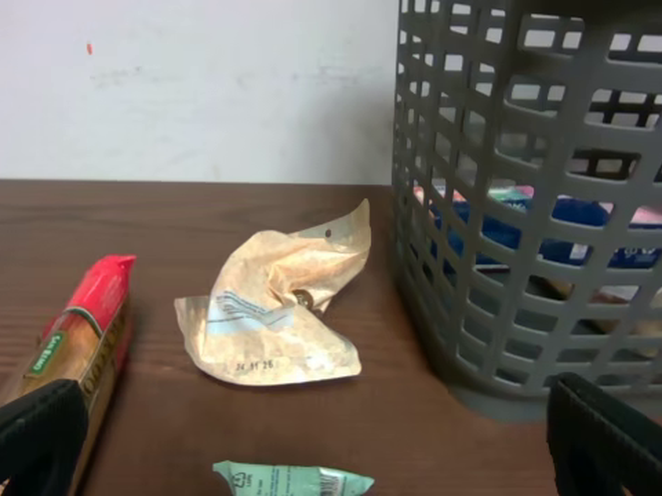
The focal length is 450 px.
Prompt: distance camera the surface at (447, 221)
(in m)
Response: 0.280

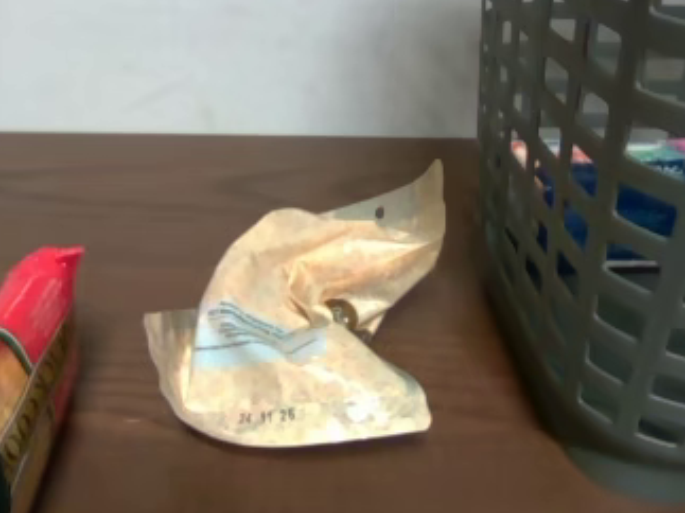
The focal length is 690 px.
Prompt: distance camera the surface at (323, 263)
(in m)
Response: 0.368

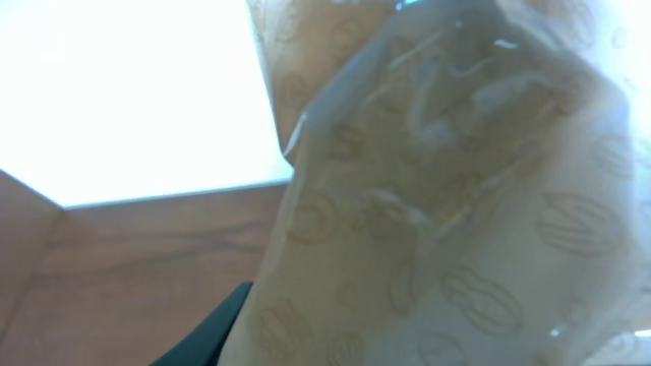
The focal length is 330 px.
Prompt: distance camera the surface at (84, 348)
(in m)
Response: 0.475

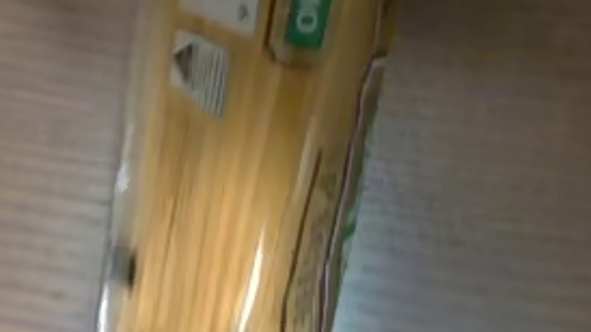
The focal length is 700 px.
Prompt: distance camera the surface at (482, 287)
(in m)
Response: 0.198

